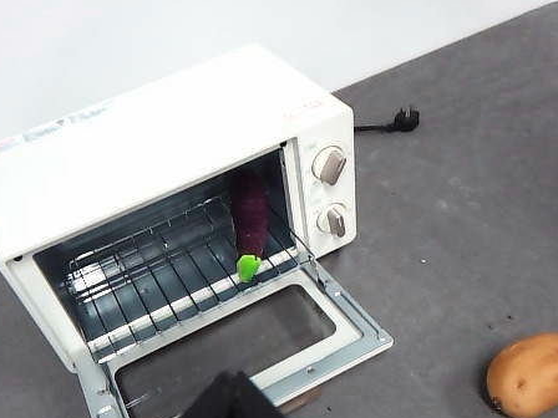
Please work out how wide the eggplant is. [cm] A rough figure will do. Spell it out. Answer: Four centimetres
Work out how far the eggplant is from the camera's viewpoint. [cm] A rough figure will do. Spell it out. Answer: Sixty-two centimetres
